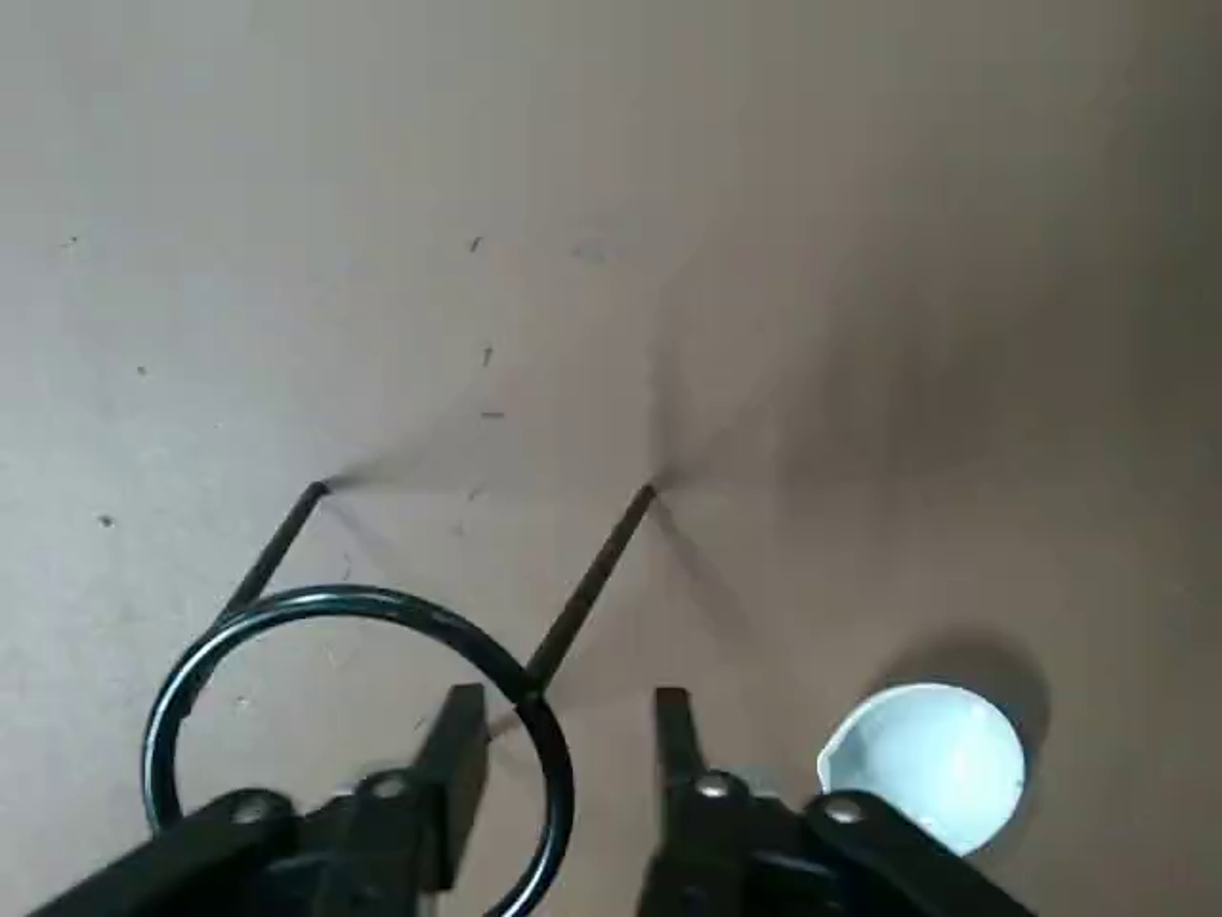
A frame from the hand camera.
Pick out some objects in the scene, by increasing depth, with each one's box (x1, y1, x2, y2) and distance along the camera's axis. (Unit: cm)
- black metal ring stand: [141, 481, 657, 917], 13.8 cm
- white cup: [817, 684, 1025, 856], 25.6 cm

